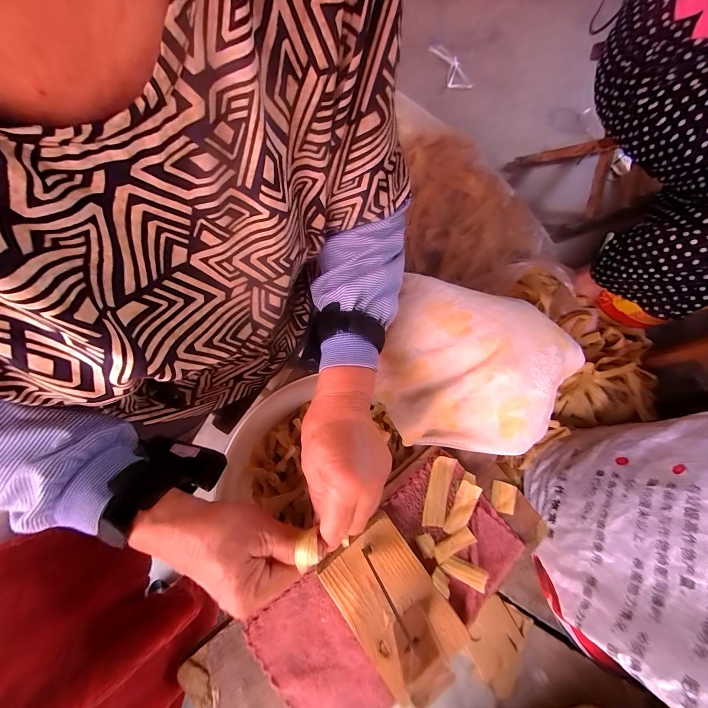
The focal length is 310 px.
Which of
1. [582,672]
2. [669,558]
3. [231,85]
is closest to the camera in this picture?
[231,85]

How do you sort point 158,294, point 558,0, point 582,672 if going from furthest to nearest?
point 558,0 → point 582,672 → point 158,294

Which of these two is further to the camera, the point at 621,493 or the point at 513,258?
the point at 513,258

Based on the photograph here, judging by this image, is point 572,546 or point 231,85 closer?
point 231,85

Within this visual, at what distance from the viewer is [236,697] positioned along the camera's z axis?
29.6 centimetres

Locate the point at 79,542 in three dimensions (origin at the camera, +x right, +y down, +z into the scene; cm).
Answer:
(-24.3, 16.6, 27.5)

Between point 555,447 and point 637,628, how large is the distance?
0.290 metres

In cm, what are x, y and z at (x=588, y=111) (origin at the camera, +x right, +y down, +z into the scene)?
(69.4, -71.8, 92.0)

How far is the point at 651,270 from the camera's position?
525 millimetres

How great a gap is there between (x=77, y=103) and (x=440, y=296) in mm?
305

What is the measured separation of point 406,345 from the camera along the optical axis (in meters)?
0.356

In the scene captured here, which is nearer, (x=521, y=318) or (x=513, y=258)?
(x=521, y=318)

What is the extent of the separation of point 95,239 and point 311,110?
0.143 m

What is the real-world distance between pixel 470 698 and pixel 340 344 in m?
0.716

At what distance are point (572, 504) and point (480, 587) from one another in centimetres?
28.1

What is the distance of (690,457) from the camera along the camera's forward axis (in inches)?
16.35

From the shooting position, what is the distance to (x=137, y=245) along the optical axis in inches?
7.00

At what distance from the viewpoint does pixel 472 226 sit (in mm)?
610

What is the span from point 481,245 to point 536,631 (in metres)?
0.749

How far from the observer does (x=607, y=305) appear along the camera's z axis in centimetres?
77.8

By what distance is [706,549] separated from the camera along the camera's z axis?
35.5cm

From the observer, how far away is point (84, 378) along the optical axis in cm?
19.6

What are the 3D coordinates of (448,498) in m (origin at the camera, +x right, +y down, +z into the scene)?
(0.108, 0.166, 0.356)
